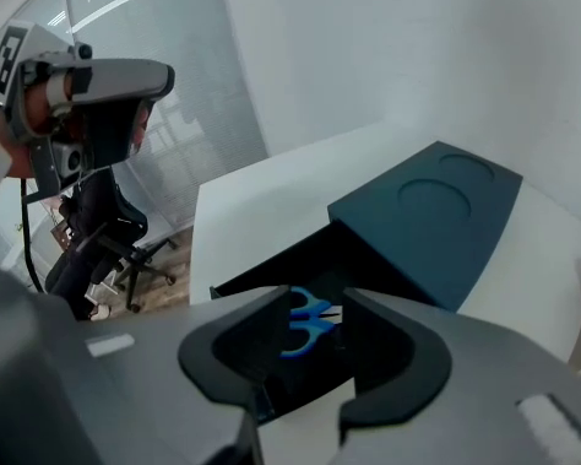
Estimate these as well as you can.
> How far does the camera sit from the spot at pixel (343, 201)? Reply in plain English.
Approximately 19.6 centimeters.
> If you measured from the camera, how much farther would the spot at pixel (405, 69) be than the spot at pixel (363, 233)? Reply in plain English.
14.5 centimeters.
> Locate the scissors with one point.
(304, 322)
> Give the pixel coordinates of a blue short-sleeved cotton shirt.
This image doesn't seem to have a blue short-sleeved cotton shirt in it.
